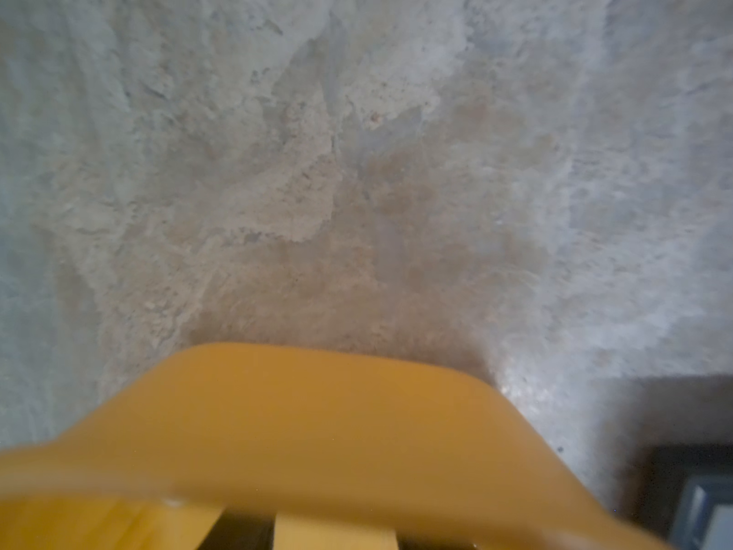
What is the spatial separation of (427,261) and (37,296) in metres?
0.139

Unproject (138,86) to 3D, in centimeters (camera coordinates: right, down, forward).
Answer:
(-6.7, -5.1, 8.6)

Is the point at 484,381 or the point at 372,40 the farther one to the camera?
the point at 484,381

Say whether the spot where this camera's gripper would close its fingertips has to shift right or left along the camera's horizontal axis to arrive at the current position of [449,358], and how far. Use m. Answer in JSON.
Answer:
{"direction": "right", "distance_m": 0.039}

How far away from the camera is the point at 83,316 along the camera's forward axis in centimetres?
10.2

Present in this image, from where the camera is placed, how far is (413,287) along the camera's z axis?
103mm

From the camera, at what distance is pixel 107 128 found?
88mm

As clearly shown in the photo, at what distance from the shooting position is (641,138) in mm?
94

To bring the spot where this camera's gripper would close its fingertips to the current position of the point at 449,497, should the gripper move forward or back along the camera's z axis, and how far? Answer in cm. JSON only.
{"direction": "back", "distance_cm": 3.6}

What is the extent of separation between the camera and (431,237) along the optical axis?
0.099 m

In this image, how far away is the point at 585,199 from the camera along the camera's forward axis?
9.8cm

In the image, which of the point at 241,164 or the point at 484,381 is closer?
the point at 241,164

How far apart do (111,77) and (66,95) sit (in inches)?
0.61

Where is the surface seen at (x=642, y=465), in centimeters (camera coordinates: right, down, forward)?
(10.1, 6.6, 12.1)

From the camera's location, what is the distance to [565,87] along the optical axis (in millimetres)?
90

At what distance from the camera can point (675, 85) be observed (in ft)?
0.299

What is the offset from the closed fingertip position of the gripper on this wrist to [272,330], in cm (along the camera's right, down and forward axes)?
(-2.3, -3.8, 1.5)

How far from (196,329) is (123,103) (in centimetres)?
6.9

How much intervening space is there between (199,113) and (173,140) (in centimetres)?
1.1

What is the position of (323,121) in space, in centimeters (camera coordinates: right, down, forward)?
(-1.3, -4.1, 9.0)

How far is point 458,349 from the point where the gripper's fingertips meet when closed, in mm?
55

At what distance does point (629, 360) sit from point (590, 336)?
0.016m

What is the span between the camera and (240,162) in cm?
9.2

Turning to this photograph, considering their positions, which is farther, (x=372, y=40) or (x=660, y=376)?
(x=660, y=376)

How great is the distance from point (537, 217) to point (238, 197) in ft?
0.300
